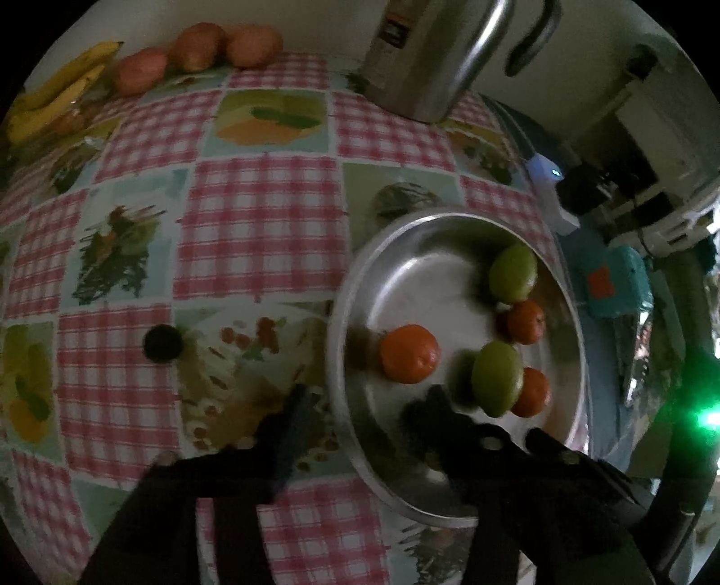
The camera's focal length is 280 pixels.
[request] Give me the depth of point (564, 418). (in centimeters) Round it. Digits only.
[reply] 19
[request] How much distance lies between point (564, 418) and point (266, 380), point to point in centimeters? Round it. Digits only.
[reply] 25
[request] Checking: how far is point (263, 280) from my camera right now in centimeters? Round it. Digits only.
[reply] 17
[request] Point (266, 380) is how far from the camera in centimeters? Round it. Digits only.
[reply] 16
